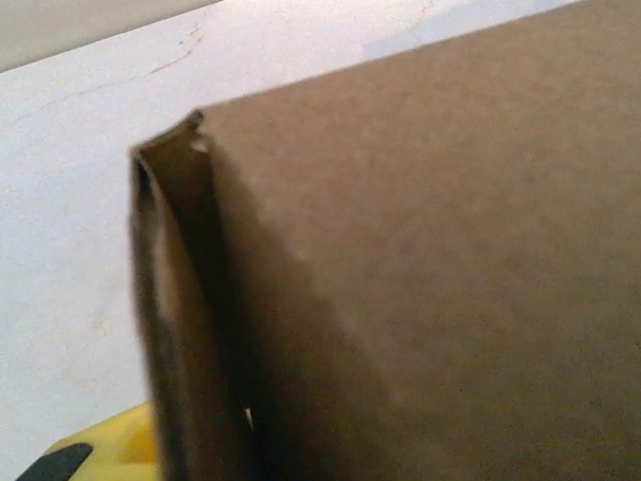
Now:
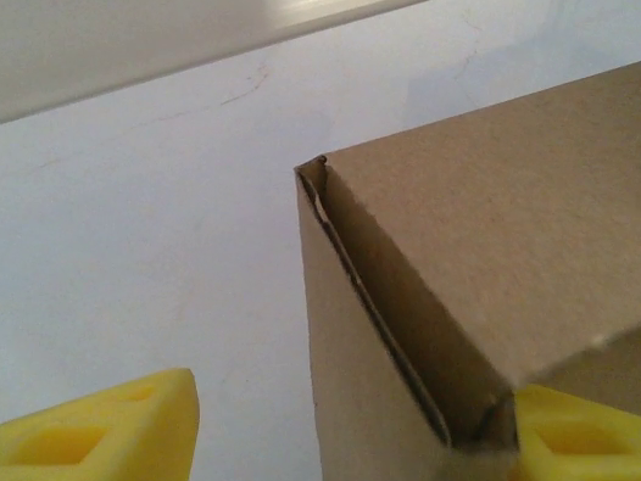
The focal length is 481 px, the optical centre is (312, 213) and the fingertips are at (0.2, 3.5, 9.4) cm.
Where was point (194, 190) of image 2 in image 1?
[116, 174]
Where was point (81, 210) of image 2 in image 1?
out of view
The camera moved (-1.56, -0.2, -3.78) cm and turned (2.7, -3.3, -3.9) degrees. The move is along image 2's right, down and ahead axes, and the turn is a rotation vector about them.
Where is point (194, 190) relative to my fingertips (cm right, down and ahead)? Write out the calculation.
Match in image 1: (116, 174)
Lens distortion: small
With the camera's turn undone = (116, 174) rotated by (-2.7, 3.3, 3.9) degrees = (150, 185)
Parallax in x = 150 − 194 = -44 px
Pixels from centre = 150 − 312 = -162 px
Depth = (focal length × move right − pixels from centre × move ahead) ÷ parallax = (481 × (-1.56) − (-162) × (-3.78)) ÷ (-44) = (-750.36 − 612.36) ÷ (-44) = -1362.72 ÷ (-44) = 31.0 cm
Right of the camera = (x − centre x) × depth ÷ focal length = (194 − 312) × 31.0 ÷ 481 = -7.6 cm
Down from the camera = (y − centre y) × depth ÷ focal length = (190 − 213) × 31.0 ÷ 481 = -1.5 cm
From the fingertips = (right, down, depth) − fingertips = (-7.6, -1.5, 31.0) − (0.2, 3.5, 9.4) = (-7.8, -5.0, 21.6) cm
Between the fingers? no
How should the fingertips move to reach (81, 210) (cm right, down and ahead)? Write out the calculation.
Match in image 1: out of view, so can't triangulate
Estimated depth ≈ 29.9 cm
Right of the camera = (x − centre x) × depth ÷ focal length = (81 − 312) × 29.9 ÷ 481 = -14.4 cm
Down from the camera = (y − centre y) × depth ÷ focal length = (210 − 213) × 29.9 ÷ 481 = -0.2 cm
From the fingertips = (right, down, depth) − fingertips = (-14.4, -0.2, 29.9) − (0.2, 3.5, 9.4) = (-14.6, -3.7, 20.5) cm
Between the fingers? no
